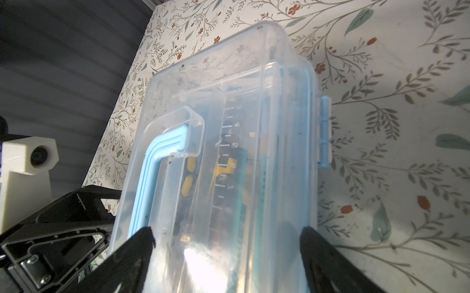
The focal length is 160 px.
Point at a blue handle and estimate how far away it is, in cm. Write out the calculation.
Pixel: (169, 142)
Opposite edges: (129, 225), (174, 129)
Span in pixels = √((174 - 129)² + (225 - 129)²) = 106 px
Actual span ≈ 9.6 cm
Depth = focal length × actual span / span in pixels = 160 × 9.6 / 106 = 14.5 cm
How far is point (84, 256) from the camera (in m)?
0.157
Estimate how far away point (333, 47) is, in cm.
19.4
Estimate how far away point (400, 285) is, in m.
0.123
